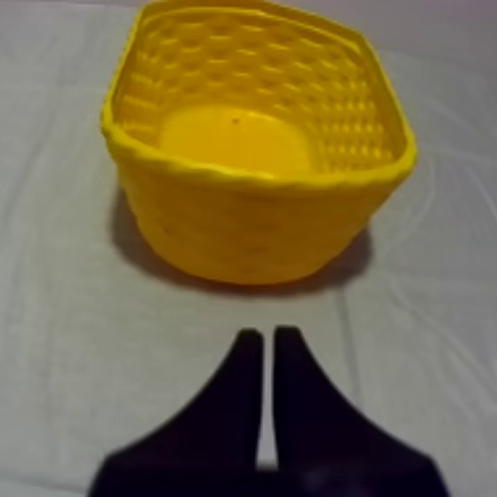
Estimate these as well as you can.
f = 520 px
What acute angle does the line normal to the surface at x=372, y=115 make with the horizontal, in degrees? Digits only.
8
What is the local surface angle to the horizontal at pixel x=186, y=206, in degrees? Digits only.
79
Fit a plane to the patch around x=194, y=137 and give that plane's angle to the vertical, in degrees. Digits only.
87
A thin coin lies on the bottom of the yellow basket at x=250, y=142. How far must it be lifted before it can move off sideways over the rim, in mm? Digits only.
105
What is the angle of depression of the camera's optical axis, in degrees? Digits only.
48
